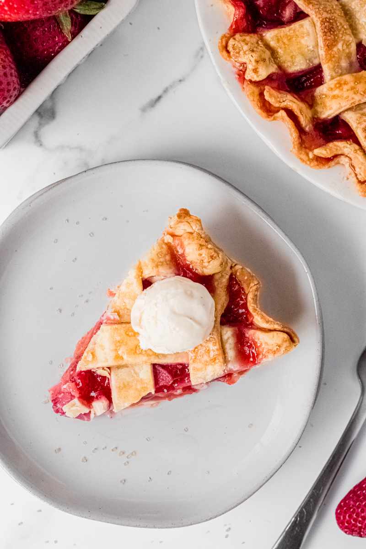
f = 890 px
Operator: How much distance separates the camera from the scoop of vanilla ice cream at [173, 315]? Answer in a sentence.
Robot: It's 0.473 m away.
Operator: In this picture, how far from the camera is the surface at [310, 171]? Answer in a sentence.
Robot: The depth is 0.487 m.
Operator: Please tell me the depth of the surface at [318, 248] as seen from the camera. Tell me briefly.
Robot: Approximately 0.531 m.
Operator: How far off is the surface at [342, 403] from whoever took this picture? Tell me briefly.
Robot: About 0.543 m.
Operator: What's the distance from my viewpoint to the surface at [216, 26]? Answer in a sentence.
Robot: The camera is 0.481 m from the surface at [216, 26].
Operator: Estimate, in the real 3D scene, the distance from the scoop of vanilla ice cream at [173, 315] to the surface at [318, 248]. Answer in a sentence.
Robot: My estimate is 0.111 m.
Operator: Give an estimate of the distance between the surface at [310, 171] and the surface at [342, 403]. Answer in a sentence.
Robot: It comes to 0.149 m.
